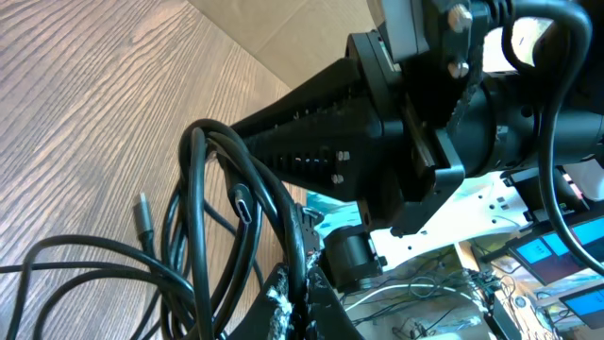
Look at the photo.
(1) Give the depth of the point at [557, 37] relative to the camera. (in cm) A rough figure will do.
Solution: 13 cm
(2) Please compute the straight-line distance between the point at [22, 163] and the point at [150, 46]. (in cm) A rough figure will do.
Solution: 31 cm
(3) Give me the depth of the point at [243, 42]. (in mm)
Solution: 776 mm
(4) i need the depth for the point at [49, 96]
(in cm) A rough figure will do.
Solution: 37 cm
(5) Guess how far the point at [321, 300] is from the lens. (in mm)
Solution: 69 mm
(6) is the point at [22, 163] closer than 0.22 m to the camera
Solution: no
